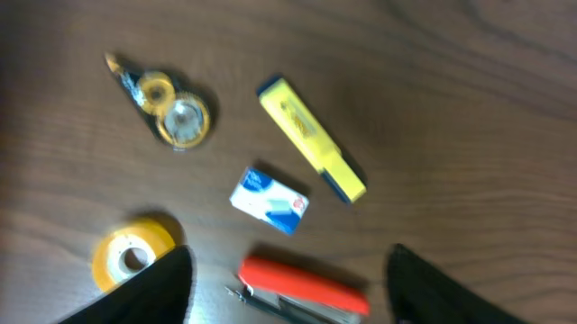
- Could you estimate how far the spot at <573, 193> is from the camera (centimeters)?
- It's about 26cm away.
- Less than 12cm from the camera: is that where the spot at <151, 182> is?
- no
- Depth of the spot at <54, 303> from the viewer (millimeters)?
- Its depth is about 222mm.
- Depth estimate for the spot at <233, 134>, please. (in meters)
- About 0.24m from the camera.
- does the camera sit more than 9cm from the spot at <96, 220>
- yes
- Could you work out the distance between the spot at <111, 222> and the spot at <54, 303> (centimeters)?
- They're about 7cm apart.
